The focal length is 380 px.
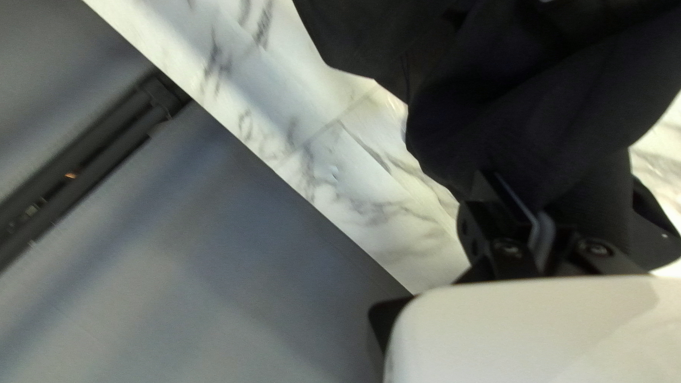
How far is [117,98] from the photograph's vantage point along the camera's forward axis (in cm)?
43.5

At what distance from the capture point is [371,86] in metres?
0.316

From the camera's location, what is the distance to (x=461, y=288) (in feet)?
0.252

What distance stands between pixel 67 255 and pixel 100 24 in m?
0.264

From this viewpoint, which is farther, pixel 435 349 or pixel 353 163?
pixel 353 163

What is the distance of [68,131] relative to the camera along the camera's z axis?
40.4 cm

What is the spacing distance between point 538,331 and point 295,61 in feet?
1.032

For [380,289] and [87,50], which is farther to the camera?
[380,289]

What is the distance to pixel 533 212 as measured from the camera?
0.123 meters

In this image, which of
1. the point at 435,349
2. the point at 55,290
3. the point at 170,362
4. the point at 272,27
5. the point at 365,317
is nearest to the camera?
the point at 435,349

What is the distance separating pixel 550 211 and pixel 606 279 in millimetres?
47

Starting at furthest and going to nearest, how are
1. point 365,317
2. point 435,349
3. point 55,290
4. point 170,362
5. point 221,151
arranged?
point 365,317
point 221,151
point 170,362
point 55,290
point 435,349

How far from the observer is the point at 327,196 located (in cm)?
48.0

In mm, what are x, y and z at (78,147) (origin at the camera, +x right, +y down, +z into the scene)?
(-277, -57, 403)

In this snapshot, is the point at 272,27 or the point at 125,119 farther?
the point at 125,119

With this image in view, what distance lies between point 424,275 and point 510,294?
44.9 centimetres

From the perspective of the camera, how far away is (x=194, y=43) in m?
0.383

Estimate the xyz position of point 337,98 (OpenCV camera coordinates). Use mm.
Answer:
(-4, -92, 345)

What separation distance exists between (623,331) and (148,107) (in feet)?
1.615

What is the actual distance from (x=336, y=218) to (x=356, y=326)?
157 mm

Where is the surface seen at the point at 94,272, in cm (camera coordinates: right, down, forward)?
(-25.5, 7.4, 39.4)

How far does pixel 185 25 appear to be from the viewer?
1.214 ft

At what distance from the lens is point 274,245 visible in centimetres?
50.0
